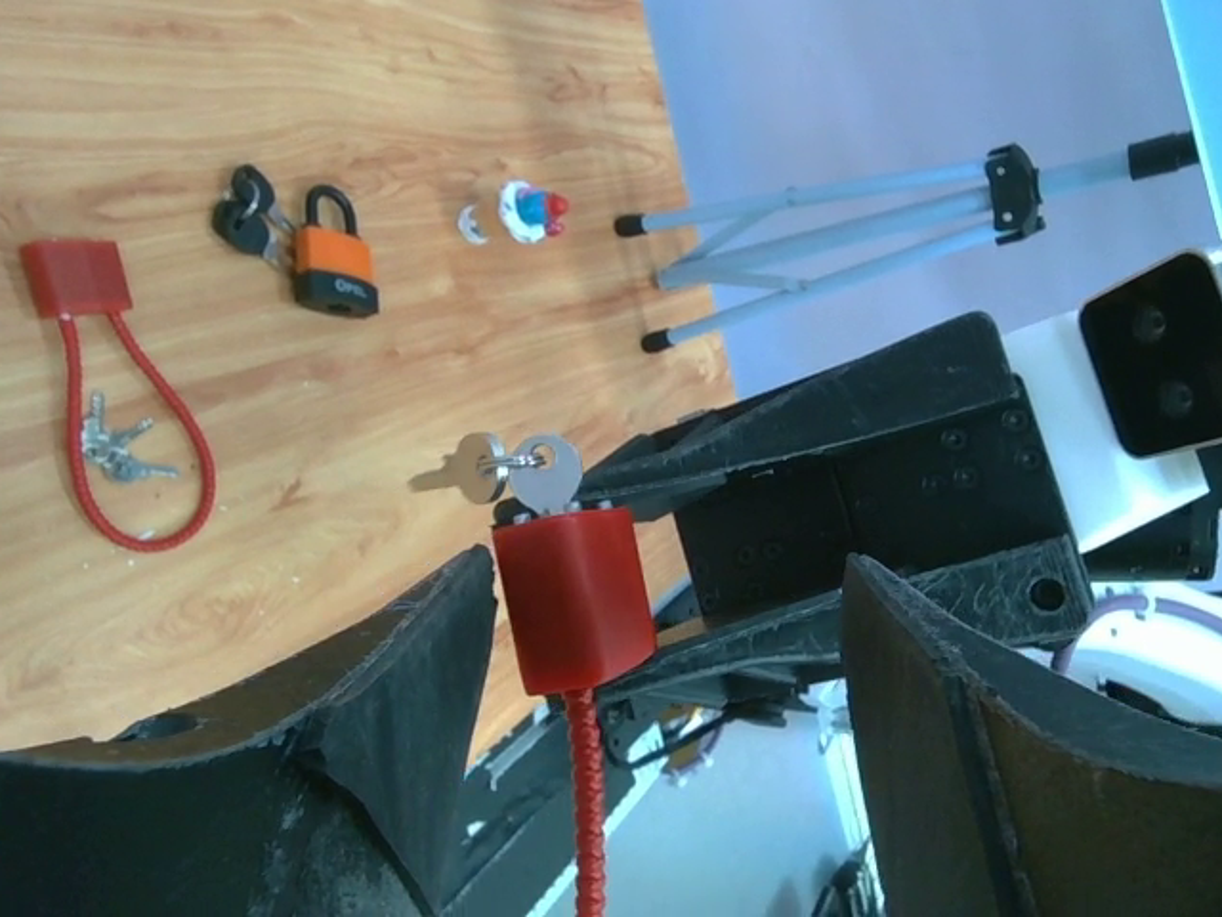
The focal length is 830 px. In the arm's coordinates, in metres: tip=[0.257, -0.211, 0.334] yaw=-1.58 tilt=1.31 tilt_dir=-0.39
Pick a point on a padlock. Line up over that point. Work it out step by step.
Padlock: pixel (335, 291)
Where the gripper would land: (631, 564)
Gap right in the image ~ 0.113 m (as if seen from straight overhead; perspective puts the point's pixel left of the landing spot)
Gap up in the image ~ 0.173 m
Image right, in the arm's axes = (cos(yaw), sin(yaw)) = (cos(-1.58), sin(-1.58)) = (-0.009, -1.000)
Image up, in the arm's axes = (-sin(yaw), cos(yaw)) = (1.000, -0.009)
Move = gap right * image right + gap up * image up = 0.113 * (-0.009, -1.000) + 0.173 * (1.000, -0.009) = (0.172, -0.115) m
Goal = tip + move = (0.257, -0.211) + (0.172, -0.115) = (0.429, -0.326) m
Distance to move = sqrt(0.172**2 + (-0.115)**2) = 0.207 m
Lined up before moving (within 0.02 m)? 0.207 >= 0.02, so no
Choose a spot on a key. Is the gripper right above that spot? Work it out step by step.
Key: pixel (543, 482)
Where the gripper would land: (631, 564)
Gap right in the image ~ -0.009 m
Gap up in the image ~ 0.016 m
Image right, in the arm's axes = (cos(yaw), sin(yaw)) = (cos(-1.58), sin(-1.58)) = (-0.009, -1.000)
Image up, in the arm's axes = (-sin(yaw), cos(yaw)) = (1.000, -0.009)
Move = gap right * image right + gap up * image up = -0.009 * (-0.009, -1.000) + 0.016 * (1.000, -0.009) = (0.016, 0.009) m
Goal = tip + move = (0.257, -0.211) + (0.016, 0.009) = (0.273, -0.202) m
Distance to move = sqrt(0.016**2 + 0.009**2) = 0.018 m
Lined up (within 0.02 m)? 0.018 < 0.02, so yes
